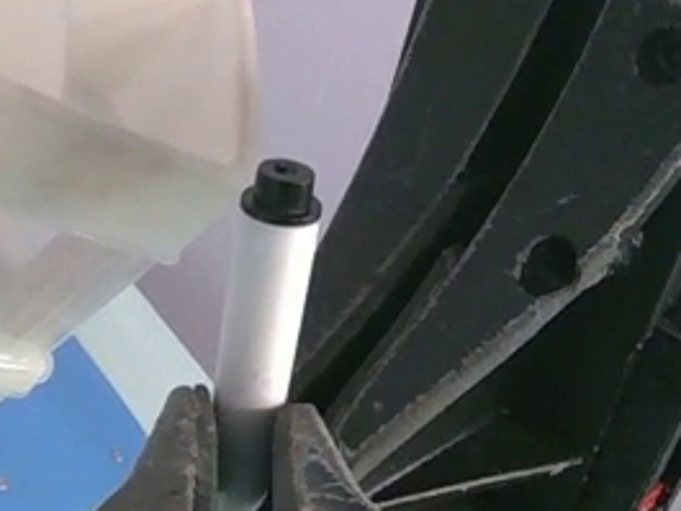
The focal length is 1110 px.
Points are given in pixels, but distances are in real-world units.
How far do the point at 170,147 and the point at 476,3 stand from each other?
0.130 meters

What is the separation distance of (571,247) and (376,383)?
0.111 feet

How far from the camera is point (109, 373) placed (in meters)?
0.619

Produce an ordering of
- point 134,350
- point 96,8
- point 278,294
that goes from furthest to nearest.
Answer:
point 134,350 → point 96,8 → point 278,294

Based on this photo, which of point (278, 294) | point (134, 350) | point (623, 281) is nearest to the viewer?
point (278, 294)

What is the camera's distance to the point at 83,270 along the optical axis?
31.6 cm

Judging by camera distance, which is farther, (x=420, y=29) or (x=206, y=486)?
(x=420, y=29)

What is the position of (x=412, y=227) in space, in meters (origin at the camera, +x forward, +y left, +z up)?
(0.167, -0.010, 0.004)

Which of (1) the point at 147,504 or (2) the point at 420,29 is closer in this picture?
(1) the point at 147,504

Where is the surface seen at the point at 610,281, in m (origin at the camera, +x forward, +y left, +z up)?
(0.173, -0.041, -0.004)

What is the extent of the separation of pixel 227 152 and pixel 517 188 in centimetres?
14.8

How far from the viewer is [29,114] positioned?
24.2 cm

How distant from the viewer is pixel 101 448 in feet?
1.763

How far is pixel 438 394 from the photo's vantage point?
155mm

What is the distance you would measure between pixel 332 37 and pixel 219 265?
169 mm

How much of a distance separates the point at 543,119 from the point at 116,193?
0.465ft

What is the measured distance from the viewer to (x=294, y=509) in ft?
0.337

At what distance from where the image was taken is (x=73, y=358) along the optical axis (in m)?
0.571

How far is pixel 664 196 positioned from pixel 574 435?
0.153 ft

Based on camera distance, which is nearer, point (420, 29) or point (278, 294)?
point (278, 294)

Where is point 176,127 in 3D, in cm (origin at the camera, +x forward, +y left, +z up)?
(28.9, 4.3, 3.3)

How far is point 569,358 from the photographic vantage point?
180 millimetres

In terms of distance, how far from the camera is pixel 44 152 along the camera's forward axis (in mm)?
253
